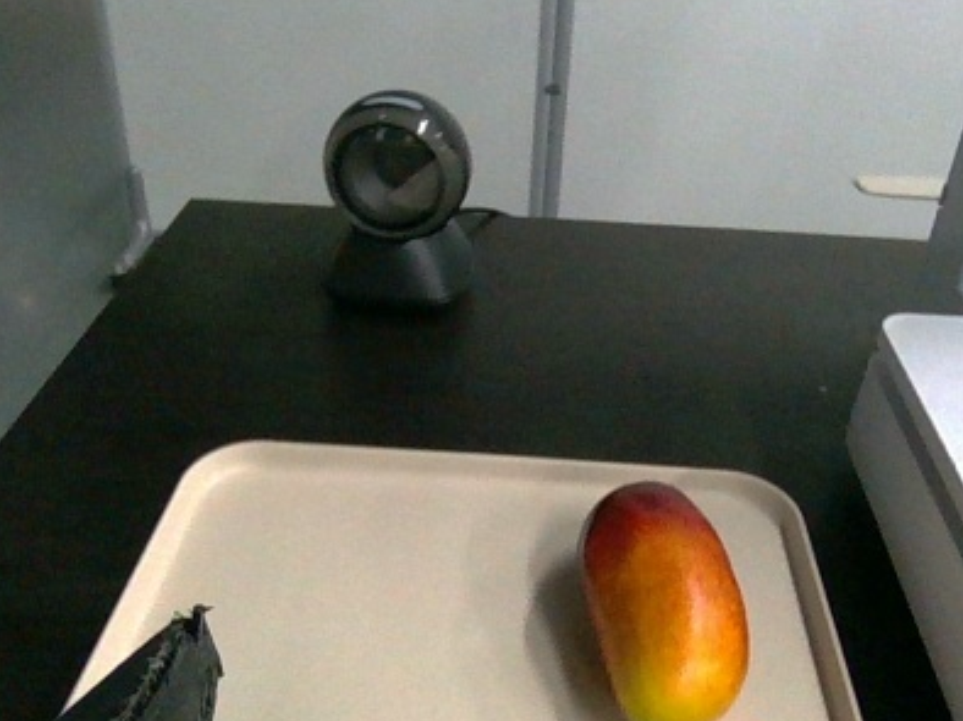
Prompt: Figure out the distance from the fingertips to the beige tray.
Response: About 0.306 m straight-line.

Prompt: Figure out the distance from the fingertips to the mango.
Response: About 0.280 m straight-line.

